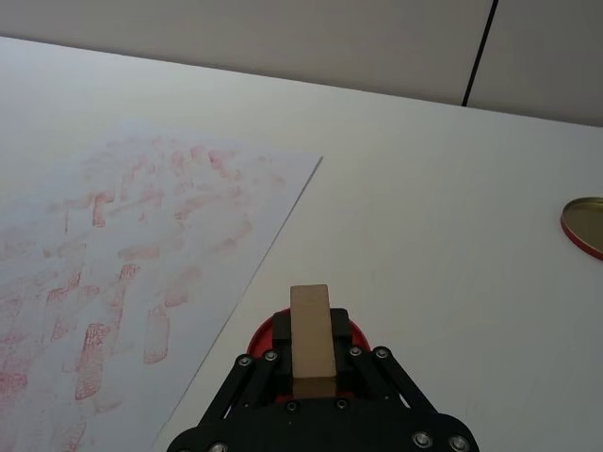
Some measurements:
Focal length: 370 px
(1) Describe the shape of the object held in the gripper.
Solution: A rectangular block
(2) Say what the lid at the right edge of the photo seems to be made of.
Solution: Metal
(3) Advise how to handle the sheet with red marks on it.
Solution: Hold it lightly by a clean edge so it doesn't crease or smudge.
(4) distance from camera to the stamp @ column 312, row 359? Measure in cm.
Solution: 14.8
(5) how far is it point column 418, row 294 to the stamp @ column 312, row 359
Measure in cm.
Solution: 10.9
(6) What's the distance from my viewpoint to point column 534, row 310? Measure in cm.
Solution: 22.2
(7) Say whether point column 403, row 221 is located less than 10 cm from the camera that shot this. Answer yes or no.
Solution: no
